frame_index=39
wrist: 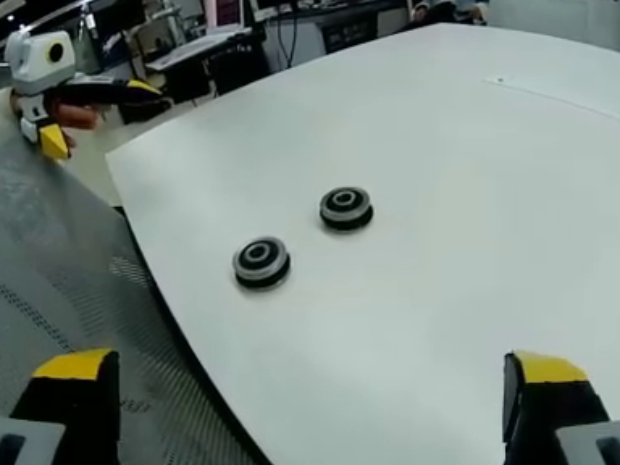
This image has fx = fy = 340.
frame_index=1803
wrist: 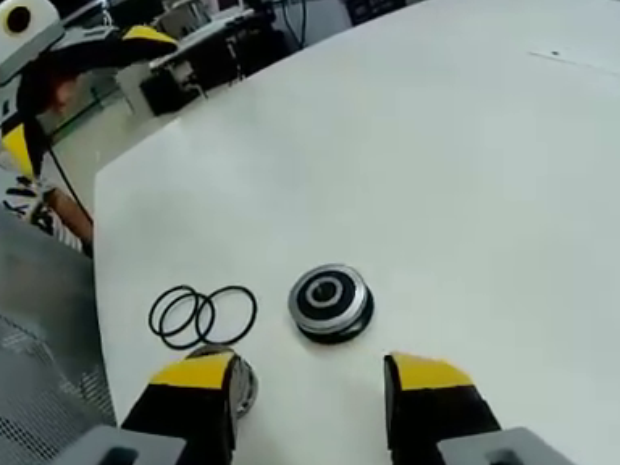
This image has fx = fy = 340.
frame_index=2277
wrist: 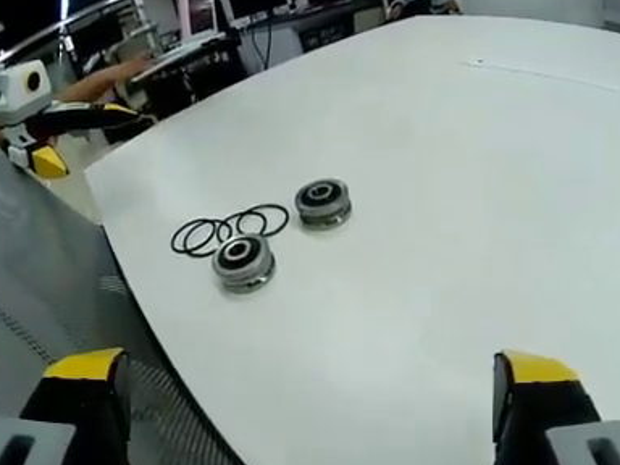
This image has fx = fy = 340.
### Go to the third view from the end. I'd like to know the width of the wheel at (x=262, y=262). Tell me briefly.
My estimate is 4 centimeters.

